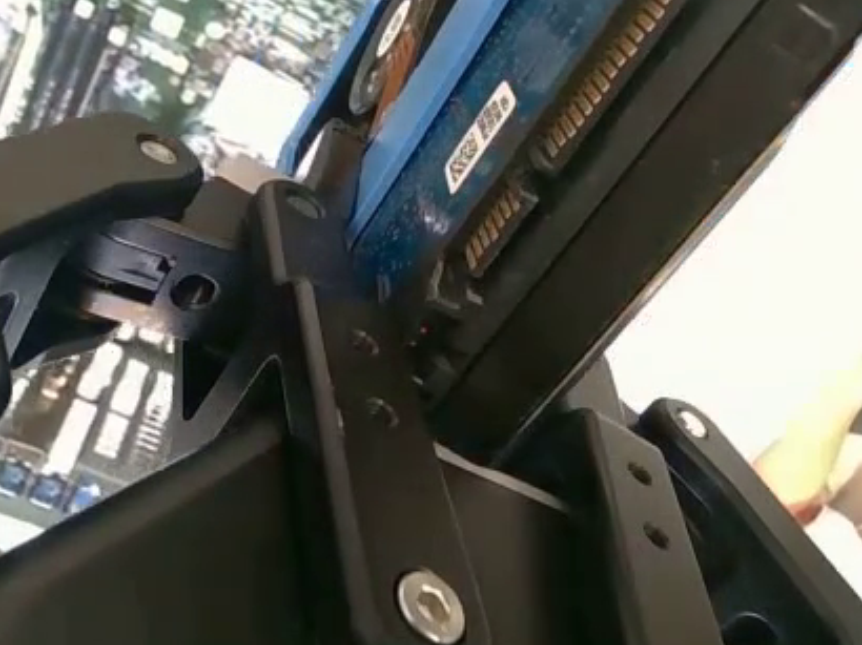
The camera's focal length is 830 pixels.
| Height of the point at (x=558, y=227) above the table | 14.5 inches |
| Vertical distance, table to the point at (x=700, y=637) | 15.9 inches |
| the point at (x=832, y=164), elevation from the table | 0.0 inches |
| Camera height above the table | 17.6 inches |
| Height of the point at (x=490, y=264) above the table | 14.5 inches |
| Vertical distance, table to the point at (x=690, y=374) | 0.0 inches |
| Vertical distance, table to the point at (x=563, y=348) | 14.7 inches |
